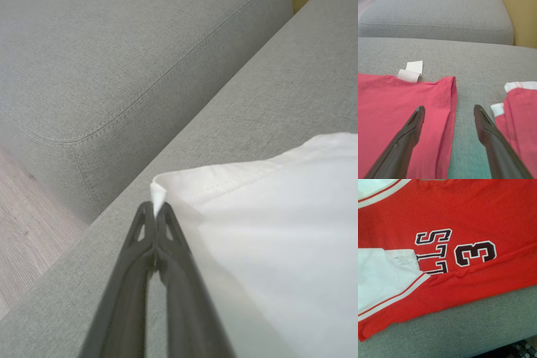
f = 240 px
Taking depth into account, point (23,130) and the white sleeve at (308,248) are 36 cm apart.
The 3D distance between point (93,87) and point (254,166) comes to 24 cm.
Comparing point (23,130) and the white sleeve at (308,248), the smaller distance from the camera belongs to the white sleeve at (308,248).
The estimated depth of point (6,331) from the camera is 15 cm.
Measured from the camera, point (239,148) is 20 cm away.
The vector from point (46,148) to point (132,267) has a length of 29 cm.
